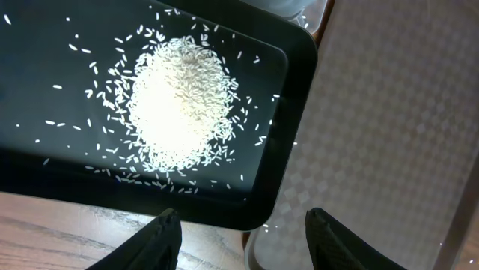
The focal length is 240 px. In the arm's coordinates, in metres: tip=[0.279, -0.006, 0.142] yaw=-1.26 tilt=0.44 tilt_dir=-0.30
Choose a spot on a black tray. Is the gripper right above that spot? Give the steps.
Black tray: pixel (40, 64)
Going straight down, the gripper lands at: (200, 155)
Error right in the image ≈ -0.131 m
Error up in the image ≈ 0.081 m
Image right, in the arm's axes = (cos(yaw), sin(yaw)) = (cos(-1.26), sin(-1.26)) = (0.306, -0.952)
Image up, in the arm's axes = (-sin(yaw), cos(yaw)) = (0.952, 0.306)
Move = error right · image right + error up · image up = -0.131 · (0.306, -0.952) + 0.081 · (0.952, 0.306) = (0.037, 0.149) m
Target = tip + move = (0.279, -0.006) + (0.037, 0.149) = (0.316, 0.143) m
Distance to move = √(0.037² + 0.149²) = 0.154 m
Lined up (within 0.02 m)? 0.154 ≥ 0.02, so no
